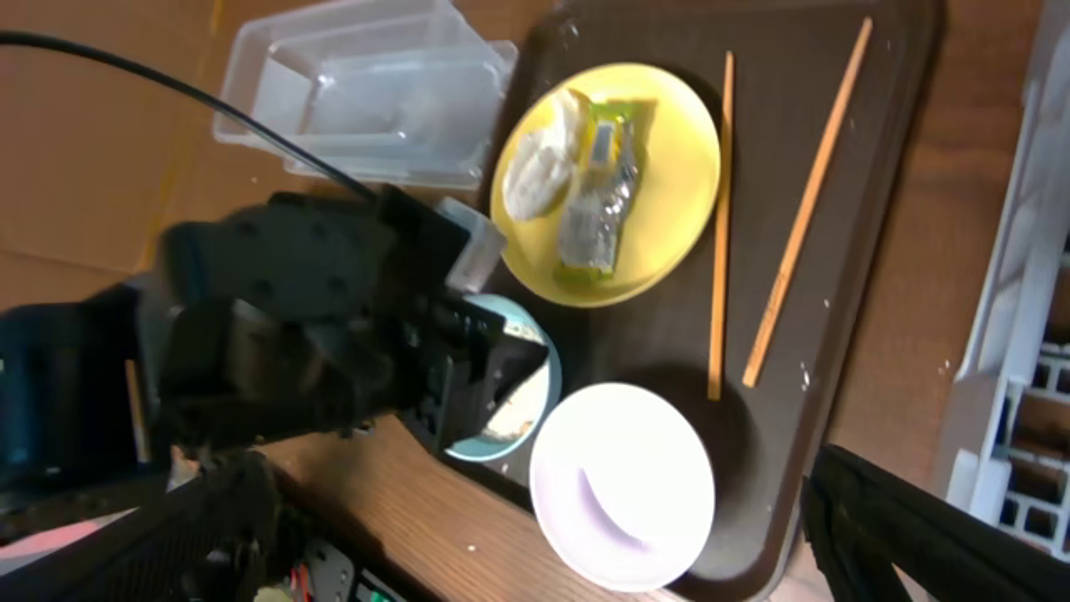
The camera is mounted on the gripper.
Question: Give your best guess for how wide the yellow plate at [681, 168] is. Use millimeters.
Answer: Best guess: 186 millimeters.

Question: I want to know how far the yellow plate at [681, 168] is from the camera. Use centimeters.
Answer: Somewhere near 38 centimeters.

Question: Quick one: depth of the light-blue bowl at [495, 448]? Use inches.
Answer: Maybe 16 inches.

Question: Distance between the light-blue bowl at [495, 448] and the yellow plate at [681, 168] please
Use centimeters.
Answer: Approximately 24 centimeters.

